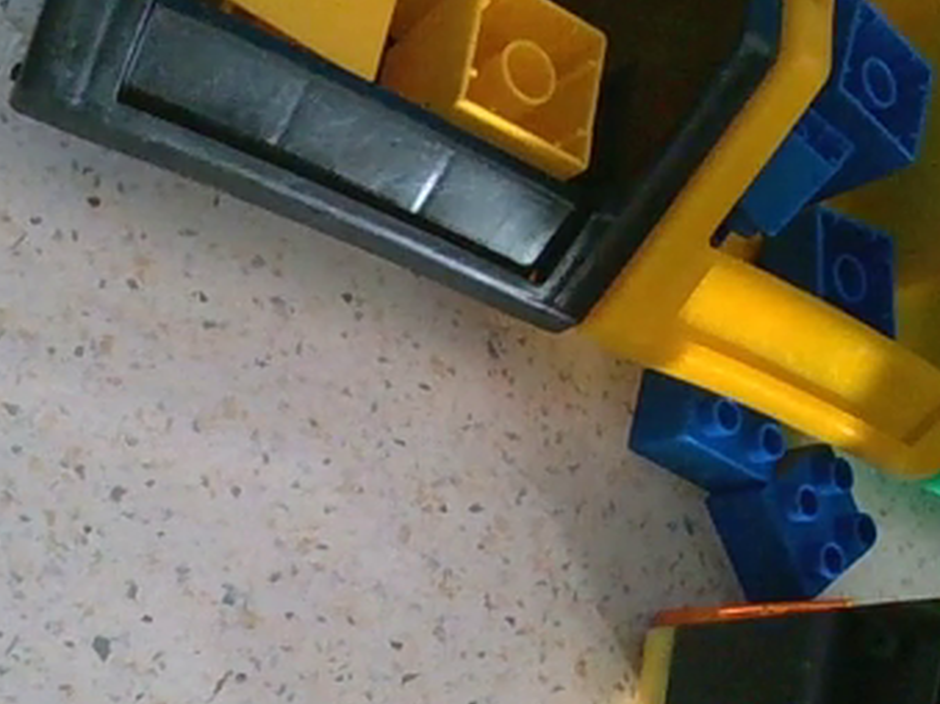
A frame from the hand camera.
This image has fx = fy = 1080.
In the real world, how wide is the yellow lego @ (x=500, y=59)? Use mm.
about 40 mm

